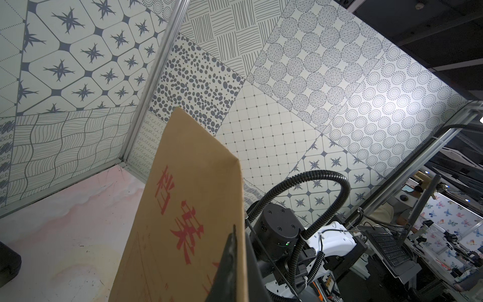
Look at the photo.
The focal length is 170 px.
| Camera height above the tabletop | 0.595m |
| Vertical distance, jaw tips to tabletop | 0.526m |
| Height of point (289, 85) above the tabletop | 0.665m |
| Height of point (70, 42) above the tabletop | 0.443m |
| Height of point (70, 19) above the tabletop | 0.489m |
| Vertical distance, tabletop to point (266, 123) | 0.510m |
